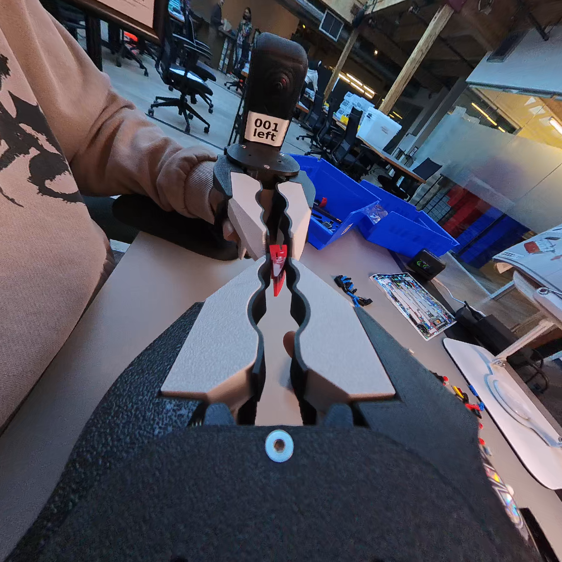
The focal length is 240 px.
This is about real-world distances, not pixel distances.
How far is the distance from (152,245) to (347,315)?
0.950 ft

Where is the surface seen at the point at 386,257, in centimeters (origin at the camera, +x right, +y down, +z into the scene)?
(29.0, -6.6, 64.9)

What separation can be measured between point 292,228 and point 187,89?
3209mm

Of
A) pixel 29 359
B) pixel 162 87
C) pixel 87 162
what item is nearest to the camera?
pixel 29 359

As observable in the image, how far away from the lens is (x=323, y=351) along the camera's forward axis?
75mm

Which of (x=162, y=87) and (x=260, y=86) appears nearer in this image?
(x=260, y=86)

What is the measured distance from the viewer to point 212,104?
11.366 ft

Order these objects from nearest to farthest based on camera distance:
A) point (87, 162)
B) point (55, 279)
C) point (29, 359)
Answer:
1. point (29, 359)
2. point (55, 279)
3. point (87, 162)

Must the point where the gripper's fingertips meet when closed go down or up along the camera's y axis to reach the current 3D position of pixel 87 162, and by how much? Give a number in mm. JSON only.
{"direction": "up", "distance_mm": 137}

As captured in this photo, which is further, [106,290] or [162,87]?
[162,87]

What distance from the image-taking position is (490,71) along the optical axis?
406.1 cm

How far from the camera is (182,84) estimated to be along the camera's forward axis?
2.333 m

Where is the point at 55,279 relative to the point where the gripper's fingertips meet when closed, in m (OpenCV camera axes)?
(-0.170, 0.013, 0.025)

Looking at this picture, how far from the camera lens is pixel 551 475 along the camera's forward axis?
323 mm

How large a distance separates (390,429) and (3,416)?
0.673ft

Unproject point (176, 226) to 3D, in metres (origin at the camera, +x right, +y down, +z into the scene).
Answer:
(-0.141, -0.073, 0.320)

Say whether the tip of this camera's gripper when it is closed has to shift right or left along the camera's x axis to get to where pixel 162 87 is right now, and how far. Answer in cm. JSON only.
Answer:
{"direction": "left", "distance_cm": 162.0}

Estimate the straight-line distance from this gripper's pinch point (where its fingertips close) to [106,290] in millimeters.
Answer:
191

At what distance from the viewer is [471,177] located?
4270 mm

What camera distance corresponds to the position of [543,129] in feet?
11.811

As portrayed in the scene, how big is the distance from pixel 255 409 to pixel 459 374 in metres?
0.380

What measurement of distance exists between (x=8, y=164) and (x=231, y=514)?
0.858 feet

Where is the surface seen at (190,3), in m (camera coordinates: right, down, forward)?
(-1.723, -5.252, 4.470)

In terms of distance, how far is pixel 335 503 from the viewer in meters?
0.042

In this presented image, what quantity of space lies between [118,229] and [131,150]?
0.345ft

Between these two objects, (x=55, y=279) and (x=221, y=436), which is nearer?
(x=221, y=436)

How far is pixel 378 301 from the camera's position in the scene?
0.458 metres
